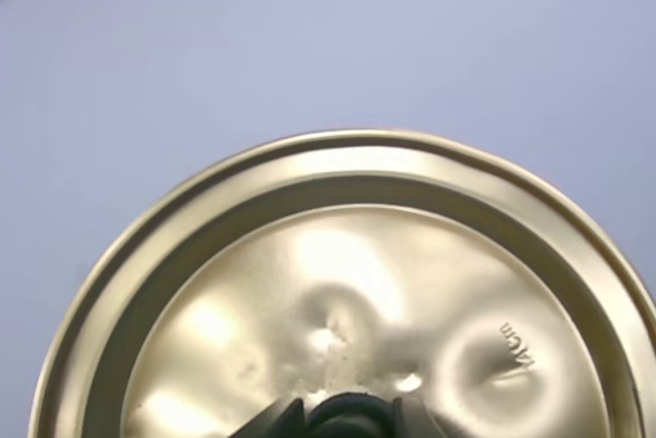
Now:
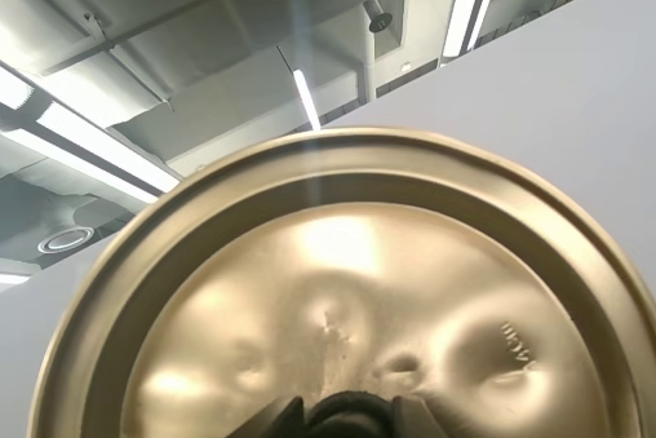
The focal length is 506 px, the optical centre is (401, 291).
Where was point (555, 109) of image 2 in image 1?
out of view
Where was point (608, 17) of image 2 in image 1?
out of view
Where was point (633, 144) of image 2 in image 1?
out of view
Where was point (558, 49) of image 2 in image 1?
out of view
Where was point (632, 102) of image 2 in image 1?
out of view
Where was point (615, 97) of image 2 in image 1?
out of view
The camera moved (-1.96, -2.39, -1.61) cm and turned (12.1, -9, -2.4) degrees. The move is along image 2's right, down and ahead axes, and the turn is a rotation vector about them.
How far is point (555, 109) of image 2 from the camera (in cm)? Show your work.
In image 1: out of view, so can't triangulate
Depth by eye ≈ 34.0 cm
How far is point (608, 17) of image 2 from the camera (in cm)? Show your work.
In image 1: out of view, so can't triangulate
Depth by eye ≈ 34.8 cm
